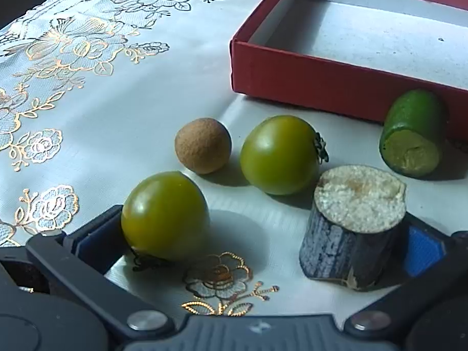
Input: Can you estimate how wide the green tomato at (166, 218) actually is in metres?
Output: 0.030 m
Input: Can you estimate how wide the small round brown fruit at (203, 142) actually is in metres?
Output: 0.025 m
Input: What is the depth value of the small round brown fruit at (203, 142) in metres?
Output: 0.165 m
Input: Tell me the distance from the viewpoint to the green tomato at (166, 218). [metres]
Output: 0.120 m
